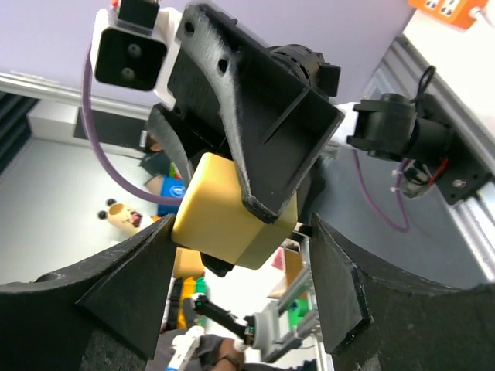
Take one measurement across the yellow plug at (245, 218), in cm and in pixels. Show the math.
Physical span ≈ 4.4 cm
Edges: (185, 194), (287, 236)
Span in the image = √((287 − 185)² + (236 − 194)²) = 110 px
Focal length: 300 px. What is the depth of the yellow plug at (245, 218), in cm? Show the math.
Distance from the camera = focal length × physical span ÷ span in the image = 300 × 4.4 ÷ 110 = 12.0 cm
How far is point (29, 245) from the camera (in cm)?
229.6
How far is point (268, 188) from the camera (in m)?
0.117
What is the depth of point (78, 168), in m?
2.754
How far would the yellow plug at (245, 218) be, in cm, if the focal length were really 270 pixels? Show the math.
Distance from the camera = focal length × physical span ÷ span in the image = 270 × 4.4 ÷ 110 = 10.8 cm
